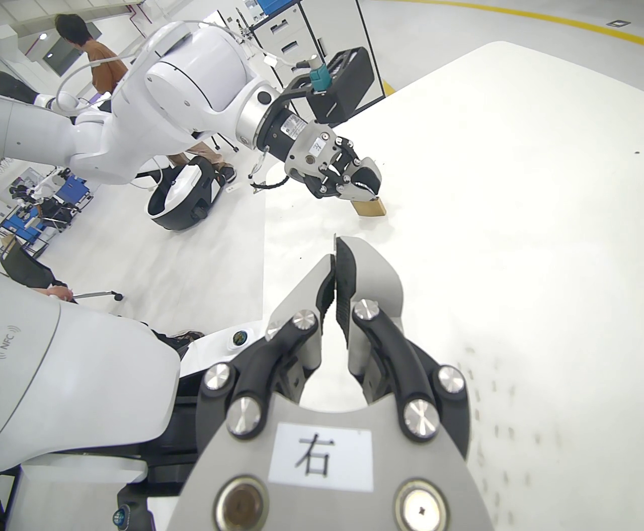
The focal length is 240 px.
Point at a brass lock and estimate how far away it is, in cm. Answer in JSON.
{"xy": [371, 208], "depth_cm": 34.2}
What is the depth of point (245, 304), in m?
1.248
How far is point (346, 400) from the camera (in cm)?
23.2
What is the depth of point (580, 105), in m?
0.295
